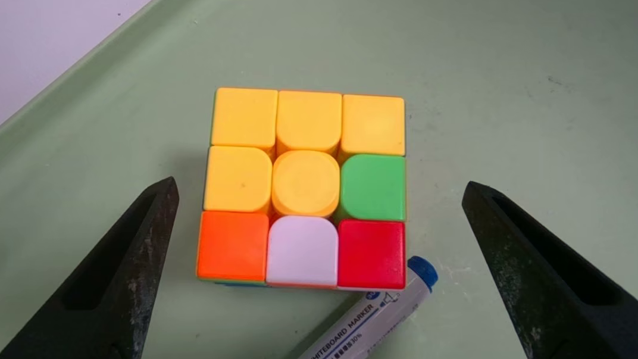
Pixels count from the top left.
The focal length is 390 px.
[request] Looking at the picture, what's the actual width of the cube at (306, 186), in m?
[reply] 0.019 m
[request] Order the white whiteboard marker at (350, 340) and the cube at (306, 186) by distance to the camera: which is closest?
[reply] the cube
[request] What's the length of the vector from the cube at (306, 186) to the white whiteboard marker at (350, 340), in m?
[reply] 0.062 m
